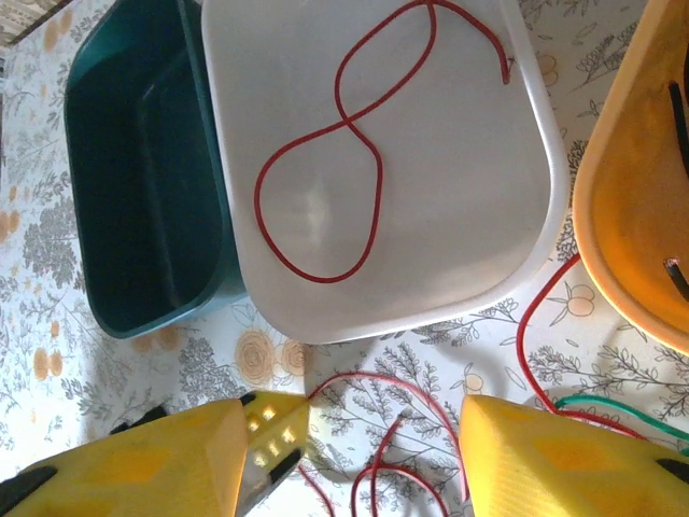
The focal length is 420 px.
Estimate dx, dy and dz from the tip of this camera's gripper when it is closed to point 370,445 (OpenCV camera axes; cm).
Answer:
(1.3, 7.8, 16.2)

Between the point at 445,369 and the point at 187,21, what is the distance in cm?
26.3

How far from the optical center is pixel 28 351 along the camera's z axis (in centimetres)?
51.9

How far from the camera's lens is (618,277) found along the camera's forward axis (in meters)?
0.137

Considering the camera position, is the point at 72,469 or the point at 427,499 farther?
the point at 427,499

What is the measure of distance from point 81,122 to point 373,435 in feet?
1.124

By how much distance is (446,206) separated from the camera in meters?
0.232

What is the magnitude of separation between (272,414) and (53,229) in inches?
16.11

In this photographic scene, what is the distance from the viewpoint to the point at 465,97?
0.228m

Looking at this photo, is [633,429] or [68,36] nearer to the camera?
[633,429]

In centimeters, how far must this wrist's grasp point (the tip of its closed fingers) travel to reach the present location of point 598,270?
9.7

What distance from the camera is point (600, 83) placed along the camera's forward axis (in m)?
0.196

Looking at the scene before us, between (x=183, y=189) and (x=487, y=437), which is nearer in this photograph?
(x=487, y=437)

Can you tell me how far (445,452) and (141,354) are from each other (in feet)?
0.958

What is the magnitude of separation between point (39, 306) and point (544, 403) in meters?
0.562

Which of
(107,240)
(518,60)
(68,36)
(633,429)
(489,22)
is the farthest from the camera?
(68,36)

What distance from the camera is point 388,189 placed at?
25.2 cm

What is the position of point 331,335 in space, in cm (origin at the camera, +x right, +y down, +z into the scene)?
(-0.8, 3.6, 19.5)

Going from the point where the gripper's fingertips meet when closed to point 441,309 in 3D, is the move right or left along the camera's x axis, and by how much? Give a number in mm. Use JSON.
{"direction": "right", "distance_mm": 36}

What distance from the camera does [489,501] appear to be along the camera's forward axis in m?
0.077

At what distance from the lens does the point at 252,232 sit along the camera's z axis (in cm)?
23.5

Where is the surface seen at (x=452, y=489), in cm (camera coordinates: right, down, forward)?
(5.7, 12.6, 22.7)

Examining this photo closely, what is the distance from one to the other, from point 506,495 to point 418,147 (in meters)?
0.203

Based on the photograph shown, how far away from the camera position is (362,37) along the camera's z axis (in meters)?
0.266

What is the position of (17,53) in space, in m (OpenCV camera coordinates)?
(-0.454, -0.282, 0.573)

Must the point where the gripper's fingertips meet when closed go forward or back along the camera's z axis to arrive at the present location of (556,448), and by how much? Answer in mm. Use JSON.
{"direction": "back", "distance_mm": 23}

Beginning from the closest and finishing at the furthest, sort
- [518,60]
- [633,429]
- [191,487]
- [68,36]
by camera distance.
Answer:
[191,487], [518,60], [633,429], [68,36]
